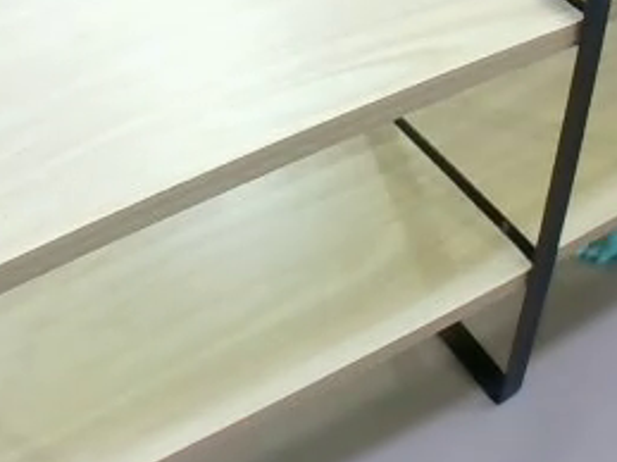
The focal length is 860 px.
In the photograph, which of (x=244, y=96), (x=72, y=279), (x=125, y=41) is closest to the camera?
(x=244, y=96)

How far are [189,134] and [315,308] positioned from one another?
194 millimetres

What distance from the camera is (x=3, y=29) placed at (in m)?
0.393

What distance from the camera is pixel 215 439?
455mm

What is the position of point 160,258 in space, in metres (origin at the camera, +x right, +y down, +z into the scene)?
(-0.092, 0.017, 0.534)

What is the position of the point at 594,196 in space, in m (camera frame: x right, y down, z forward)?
(0.188, -0.025, 0.548)

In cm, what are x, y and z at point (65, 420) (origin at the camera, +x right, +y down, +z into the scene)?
(-13.5, 10.5, 45.9)

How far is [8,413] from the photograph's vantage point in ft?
1.517

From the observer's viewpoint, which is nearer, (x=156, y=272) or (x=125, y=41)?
(x=125, y=41)

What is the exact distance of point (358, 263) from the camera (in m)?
0.523

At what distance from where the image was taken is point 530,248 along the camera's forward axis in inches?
20.61

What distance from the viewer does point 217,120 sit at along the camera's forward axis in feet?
1.117

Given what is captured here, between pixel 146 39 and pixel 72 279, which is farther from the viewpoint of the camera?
pixel 72 279

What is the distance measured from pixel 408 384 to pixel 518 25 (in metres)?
0.342

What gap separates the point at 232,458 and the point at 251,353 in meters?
0.160

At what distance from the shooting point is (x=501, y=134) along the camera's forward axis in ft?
1.941

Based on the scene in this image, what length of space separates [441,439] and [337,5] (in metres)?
0.350

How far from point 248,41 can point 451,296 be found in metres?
0.209

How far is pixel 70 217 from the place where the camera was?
30.9 cm

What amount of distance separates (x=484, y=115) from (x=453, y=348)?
7.27 inches

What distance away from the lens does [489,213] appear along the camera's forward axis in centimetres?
54.5

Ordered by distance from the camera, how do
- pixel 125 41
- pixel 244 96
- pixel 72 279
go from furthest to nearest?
pixel 72 279 → pixel 125 41 → pixel 244 96
